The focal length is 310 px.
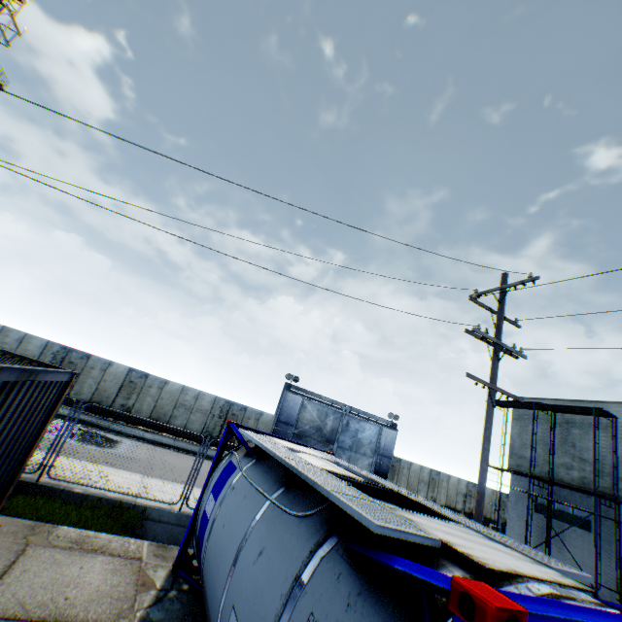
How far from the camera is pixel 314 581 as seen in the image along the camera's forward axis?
266cm

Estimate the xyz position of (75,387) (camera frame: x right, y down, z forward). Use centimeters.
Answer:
(-1494, 484, 1972)

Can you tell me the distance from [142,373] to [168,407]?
116 inches

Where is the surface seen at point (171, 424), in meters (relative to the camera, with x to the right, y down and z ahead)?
(-9.63, 7.82, 21.47)

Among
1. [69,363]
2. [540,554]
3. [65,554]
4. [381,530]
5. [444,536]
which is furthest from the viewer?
[69,363]

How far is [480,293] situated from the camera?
425 inches

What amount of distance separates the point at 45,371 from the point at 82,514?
4.81 metres

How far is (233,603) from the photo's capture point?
347 cm

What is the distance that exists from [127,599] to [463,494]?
1331 inches

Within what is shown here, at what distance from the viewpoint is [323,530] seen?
3127 mm

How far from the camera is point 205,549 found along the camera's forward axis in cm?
517

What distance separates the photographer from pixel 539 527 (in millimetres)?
18797

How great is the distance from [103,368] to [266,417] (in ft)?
38.6

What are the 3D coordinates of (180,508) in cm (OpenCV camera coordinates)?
(-394, 597, 938)

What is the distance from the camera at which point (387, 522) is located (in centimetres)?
244

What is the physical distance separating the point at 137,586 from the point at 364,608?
18.3ft

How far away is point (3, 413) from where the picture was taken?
4316mm

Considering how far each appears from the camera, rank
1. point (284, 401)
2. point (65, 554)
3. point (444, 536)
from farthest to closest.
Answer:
point (284, 401) → point (65, 554) → point (444, 536)

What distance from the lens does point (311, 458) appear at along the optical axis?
562 centimetres

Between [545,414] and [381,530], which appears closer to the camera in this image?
[381,530]

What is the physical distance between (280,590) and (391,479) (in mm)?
28728

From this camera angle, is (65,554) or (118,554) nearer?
(65,554)

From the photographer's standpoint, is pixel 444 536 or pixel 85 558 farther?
pixel 85 558
